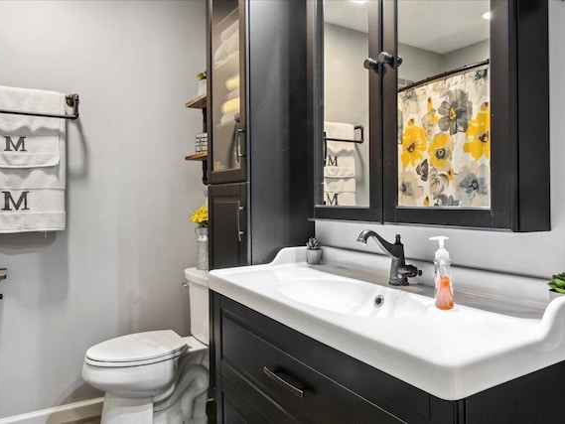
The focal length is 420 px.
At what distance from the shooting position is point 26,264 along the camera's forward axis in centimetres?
208

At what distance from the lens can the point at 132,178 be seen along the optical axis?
2.36 metres

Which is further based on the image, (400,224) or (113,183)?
(113,183)

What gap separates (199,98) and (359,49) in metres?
1.02

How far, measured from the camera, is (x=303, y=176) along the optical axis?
170 centimetres

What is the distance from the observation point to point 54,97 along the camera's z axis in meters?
2.06

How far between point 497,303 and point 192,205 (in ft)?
6.16

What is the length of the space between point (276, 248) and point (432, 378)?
3.49 ft

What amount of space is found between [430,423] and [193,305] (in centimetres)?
162

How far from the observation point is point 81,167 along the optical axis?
221 centimetres

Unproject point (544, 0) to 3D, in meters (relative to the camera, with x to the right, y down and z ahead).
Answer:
(0.60, -0.48, 0.97)

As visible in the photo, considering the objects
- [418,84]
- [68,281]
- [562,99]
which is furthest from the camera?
[68,281]

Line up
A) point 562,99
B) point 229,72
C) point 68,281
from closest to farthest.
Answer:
point 562,99, point 229,72, point 68,281

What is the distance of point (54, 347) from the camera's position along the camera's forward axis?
215 centimetres

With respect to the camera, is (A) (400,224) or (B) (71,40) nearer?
(A) (400,224)

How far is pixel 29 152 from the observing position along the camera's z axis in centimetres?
198

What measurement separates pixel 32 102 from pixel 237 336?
1563mm

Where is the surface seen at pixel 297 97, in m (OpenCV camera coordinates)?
(0.06, -0.46, 1.67)

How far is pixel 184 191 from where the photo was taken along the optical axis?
2510mm

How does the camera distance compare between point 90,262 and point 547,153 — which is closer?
point 547,153

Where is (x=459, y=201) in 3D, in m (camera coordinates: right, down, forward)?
(0.46, -0.03, 1.09)

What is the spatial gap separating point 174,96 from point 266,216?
124cm

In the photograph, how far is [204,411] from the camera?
2.04m
